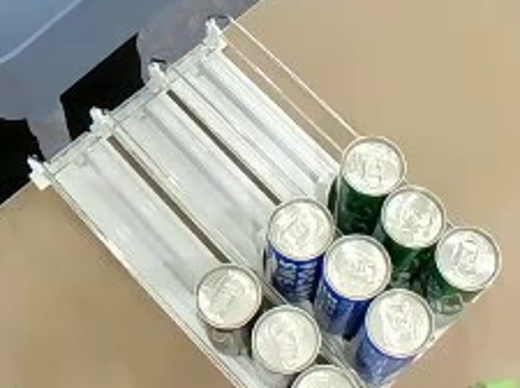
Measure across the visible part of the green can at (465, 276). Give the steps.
Actual size ≈ 4.8 cm
Endpoints: (437, 248), (481, 292)
Size in pixels = √((481 − 437)² + (292 − 248)²) = 62 px
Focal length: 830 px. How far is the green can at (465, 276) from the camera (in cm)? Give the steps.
Depth = focal length × actual size / size in pixels = 830 × 4.8 / 62 = 64.3 cm
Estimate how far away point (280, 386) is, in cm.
69.2
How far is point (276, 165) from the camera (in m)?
0.802
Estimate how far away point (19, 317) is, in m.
0.740
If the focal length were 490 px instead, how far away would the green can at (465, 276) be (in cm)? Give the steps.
Depth = focal length × actual size / size in pixels = 490 × 4.8 / 62 = 37.9 cm
